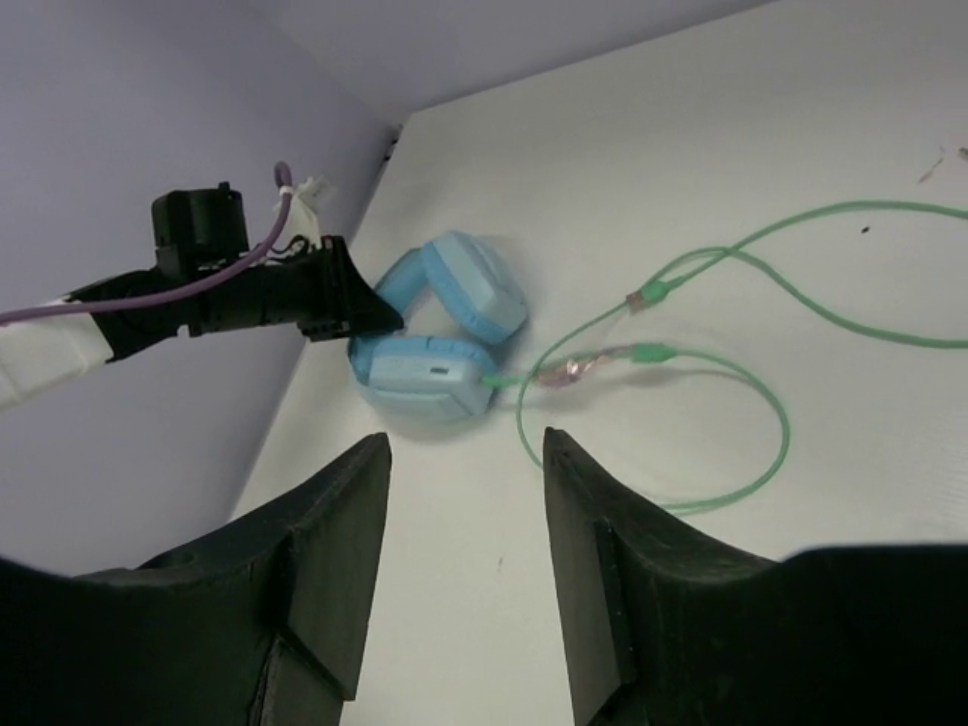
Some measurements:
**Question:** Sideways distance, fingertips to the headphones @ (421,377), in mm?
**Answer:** 47 millimeters to the left

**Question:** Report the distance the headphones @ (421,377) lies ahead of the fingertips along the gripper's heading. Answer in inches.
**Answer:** approx. 8.9 inches

